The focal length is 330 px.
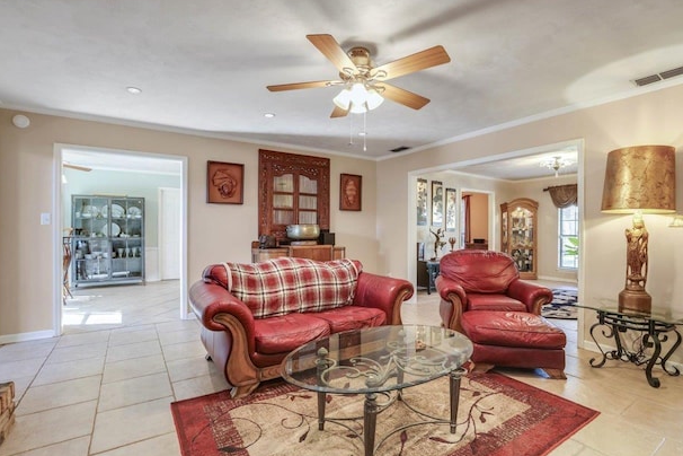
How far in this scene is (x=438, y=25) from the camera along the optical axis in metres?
2.11

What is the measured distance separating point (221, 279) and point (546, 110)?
12.0ft

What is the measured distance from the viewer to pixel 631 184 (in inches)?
105

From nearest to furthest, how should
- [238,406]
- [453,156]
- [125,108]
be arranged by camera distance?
1. [238,406]
2. [125,108]
3. [453,156]

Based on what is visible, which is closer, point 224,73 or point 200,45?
point 200,45

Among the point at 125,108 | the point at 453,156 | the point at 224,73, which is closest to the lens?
the point at 224,73

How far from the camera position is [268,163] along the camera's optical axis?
5.02 meters

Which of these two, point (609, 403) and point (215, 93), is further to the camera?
point (215, 93)

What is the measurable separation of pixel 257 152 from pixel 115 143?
1.75 m

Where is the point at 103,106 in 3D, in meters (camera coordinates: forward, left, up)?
(3.53, 2.51, 1.28)

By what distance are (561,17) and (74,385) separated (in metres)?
4.15

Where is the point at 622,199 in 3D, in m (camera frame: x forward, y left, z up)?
(2.69, -2.26, 0.23)

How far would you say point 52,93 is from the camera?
3.17 m

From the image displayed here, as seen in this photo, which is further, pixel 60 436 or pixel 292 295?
pixel 292 295

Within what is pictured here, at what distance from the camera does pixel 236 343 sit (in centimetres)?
228

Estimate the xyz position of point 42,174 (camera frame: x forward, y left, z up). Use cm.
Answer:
(365, 327, 58)

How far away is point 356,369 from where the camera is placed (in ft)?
5.98

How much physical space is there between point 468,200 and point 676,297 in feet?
21.0

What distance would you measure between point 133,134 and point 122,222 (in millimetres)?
3611

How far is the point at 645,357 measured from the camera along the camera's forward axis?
2895mm

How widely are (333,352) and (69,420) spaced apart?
1.67 meters

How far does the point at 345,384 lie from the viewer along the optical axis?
1603 millimetres

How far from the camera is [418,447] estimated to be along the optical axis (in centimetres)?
175
